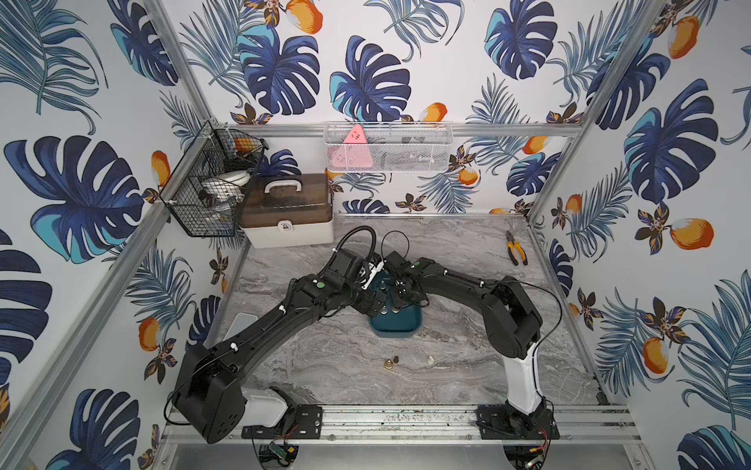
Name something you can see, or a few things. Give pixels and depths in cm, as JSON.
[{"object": "white storage case brown lid", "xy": [284, 210], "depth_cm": 104.1}, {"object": "pink triangle card", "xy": [355, 147], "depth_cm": 94.2}, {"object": "black wire basket", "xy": [205, 192], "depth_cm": 85.3}, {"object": "orange black pliers", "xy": [512, 245], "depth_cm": 113.5}]
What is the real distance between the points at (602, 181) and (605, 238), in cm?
17.1
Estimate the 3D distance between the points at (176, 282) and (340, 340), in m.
0.490
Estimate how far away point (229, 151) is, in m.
1.015
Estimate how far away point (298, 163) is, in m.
1.088
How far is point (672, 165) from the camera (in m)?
0.666
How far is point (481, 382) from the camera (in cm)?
83.3
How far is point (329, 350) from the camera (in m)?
0.888
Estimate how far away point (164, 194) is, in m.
0.734
